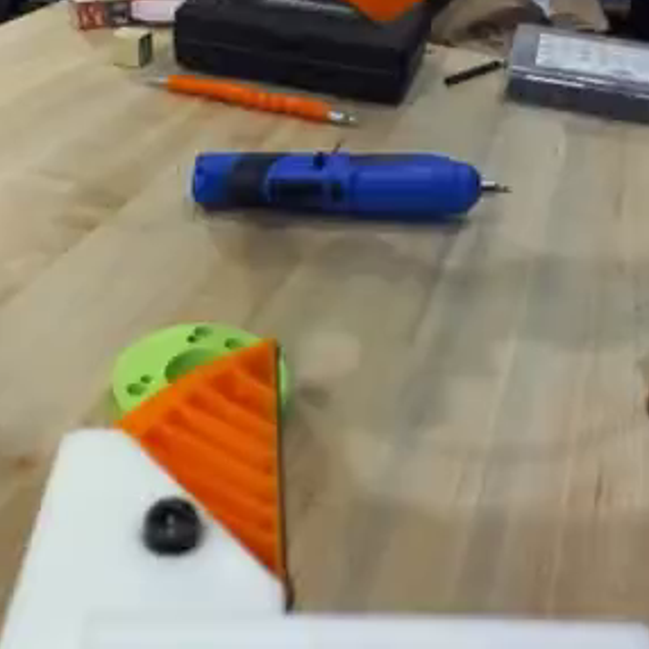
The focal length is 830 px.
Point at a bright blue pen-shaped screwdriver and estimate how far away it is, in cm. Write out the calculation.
Location: (336, 182)
Opposite edges: (349, 153), (349, 218)
Span in the image = 218 - 153 = 65 px
Actual span ≈ 4.6 cm
Depth = focal length * actual span / span in the image = 830 * 4.6 / 65 = 58.7 cm
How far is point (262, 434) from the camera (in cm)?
16.4
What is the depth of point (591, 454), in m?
0.415
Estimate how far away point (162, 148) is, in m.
0.670
